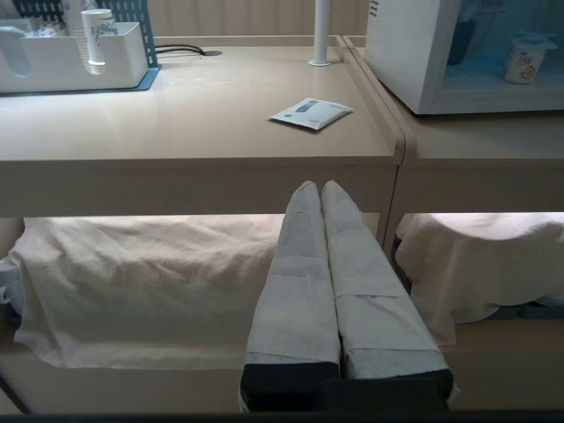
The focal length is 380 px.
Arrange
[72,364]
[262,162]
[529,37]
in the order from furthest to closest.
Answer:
[72,364], [529,37], [262,162]

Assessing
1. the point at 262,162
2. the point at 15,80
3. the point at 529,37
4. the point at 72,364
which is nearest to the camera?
the point at 262,162

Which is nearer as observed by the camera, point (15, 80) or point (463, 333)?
point (15, 80)

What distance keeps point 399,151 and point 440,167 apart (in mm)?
70

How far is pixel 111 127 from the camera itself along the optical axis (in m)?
0.63

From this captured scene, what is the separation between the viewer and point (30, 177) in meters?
0.55

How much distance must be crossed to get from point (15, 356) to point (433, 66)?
1.03 m

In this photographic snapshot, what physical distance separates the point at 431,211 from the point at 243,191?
302 mm

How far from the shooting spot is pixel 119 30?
0.79 metres

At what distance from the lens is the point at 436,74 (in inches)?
23.37

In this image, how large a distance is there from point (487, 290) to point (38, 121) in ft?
3.12

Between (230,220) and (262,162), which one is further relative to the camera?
(230,220)

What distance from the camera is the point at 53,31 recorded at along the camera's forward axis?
0.74 m

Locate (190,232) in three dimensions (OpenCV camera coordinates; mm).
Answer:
(-209, 49, 871)

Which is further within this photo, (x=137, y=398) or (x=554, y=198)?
(x=137, y=398)

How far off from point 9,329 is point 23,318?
6.6cm

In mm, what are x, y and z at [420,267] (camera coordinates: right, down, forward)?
(332, 133, 912)

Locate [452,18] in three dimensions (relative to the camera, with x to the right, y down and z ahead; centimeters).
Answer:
(24.4, -27.8, 54.8)

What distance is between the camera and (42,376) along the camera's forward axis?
86.9 cm

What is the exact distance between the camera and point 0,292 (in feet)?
2.70

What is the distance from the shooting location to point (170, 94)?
2.506 ft

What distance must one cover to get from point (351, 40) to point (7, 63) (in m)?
0.82

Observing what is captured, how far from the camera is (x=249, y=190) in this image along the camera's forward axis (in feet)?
1.87
